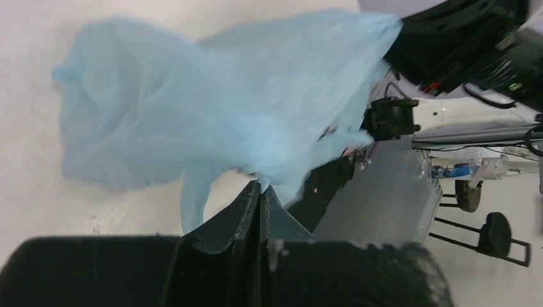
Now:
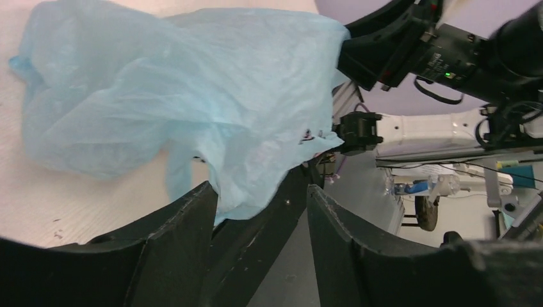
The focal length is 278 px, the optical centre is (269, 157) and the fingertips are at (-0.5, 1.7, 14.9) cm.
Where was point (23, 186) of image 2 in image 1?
[63, 187]
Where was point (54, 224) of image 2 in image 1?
[92, 220]
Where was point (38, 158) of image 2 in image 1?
[78, 170]
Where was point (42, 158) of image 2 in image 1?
[82, 171]
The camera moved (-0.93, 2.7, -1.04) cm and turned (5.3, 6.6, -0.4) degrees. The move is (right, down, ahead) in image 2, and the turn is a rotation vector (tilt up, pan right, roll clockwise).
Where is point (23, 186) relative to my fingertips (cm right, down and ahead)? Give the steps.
Same point in image 1: (63, 187)
Lens distortion: small
With the camera's turn undone = (63, 187) rotated by (-5.3, -6.6, 0.4) degrees = (4, 216)
Disparity in y = 216 - 186 = 30 px
Pixels from centre = 216 - 157 = 59 px
Depth = (focal length * move down - pixels from centre * move ahead) / disparity = (278 * 2.7 - 59 * (-1.04)) / 30 = (750.6 - (-61.36)) / 30 = 811.96 / 30 = 27.1 cm
Right of the camera: about -24.4 cm
Down from the camera: about 2.9 cm
Offset = (right, down, depth) - fingertips = (-24.4, 2.9, 27.1) - (-0.5, 1.7, 14.9) = (-23.9, 1.2, 12.2) cm
Would closing now pinch that exact spot? no
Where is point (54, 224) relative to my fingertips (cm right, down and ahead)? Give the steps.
Same point in image 1: (92, 220)
Lens distortion: small
With the camera's turn undone = (92, 220) rotated by (-5.3, -6.6, 0.4) degrees = (37, 253)
Disparity in y = 253 - 224 = 29 px
Pixels from centre = 253 - 157 = 96 px
Depth = (focal length * move down - pixels from centre * move ahead) / disparity = (278 * 2.7 - 96 * (-1.04)) / 29 = (750.6 - (-99.84)) / 29 = 850.44 / 29 = 29.3 cm
Right of the camera: about -23.0 cm
Down from the camera: about 7.3 cm
Offset = (right, down, depth) - fingertips = (-23.0, 7.3, 29.3) - (-0.5, 1.7, 14.9) = (-22.5, 5.6, 14.4) cm
Would closing now pinch that exact spot? no
